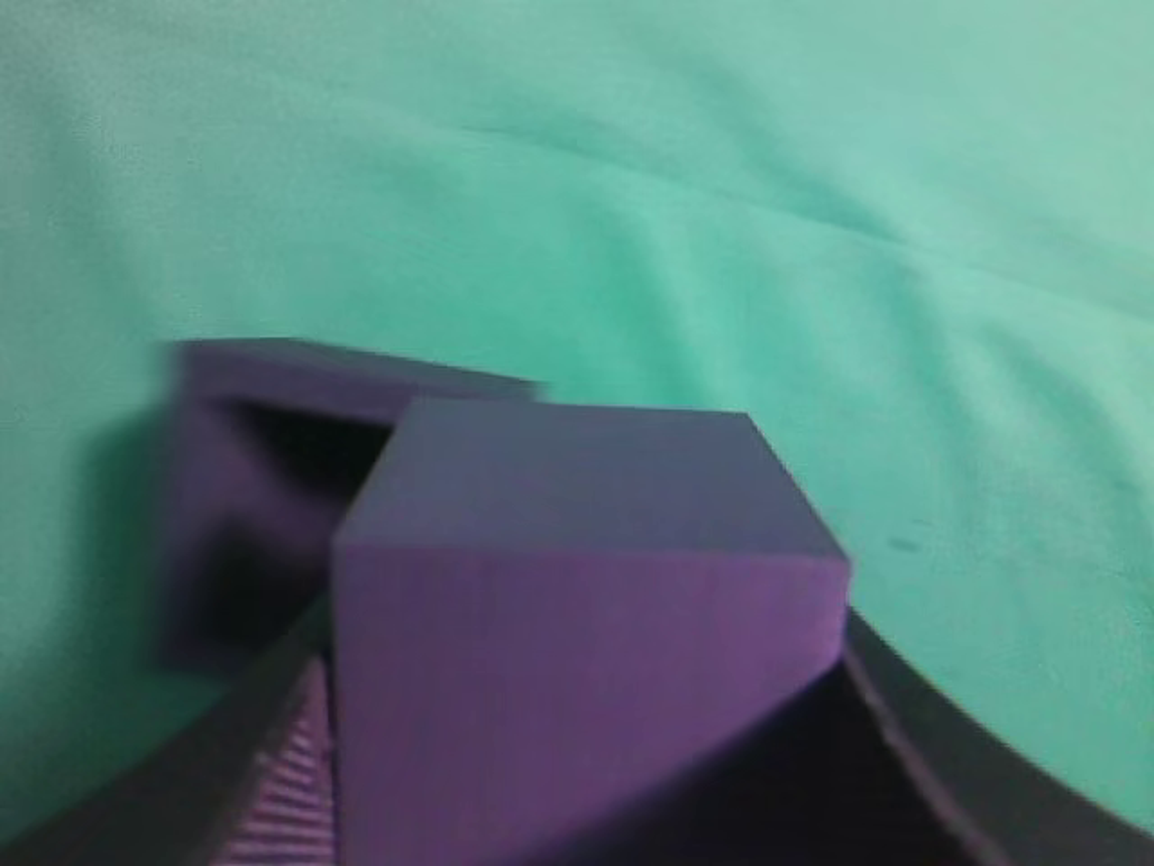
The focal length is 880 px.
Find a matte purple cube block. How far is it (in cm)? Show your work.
Location: (583, 590)
Edge pixels: (336, 632), (841, 632)
Span in pixels = 841 - 336 = 505 px
True span ≈ 5.5 cm
Depth = focal length · true span / span in pixels = 880 · 5.5 / 505 = 9.6 cm
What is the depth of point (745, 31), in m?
0.267
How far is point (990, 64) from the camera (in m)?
0.265
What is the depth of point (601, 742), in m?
0.102
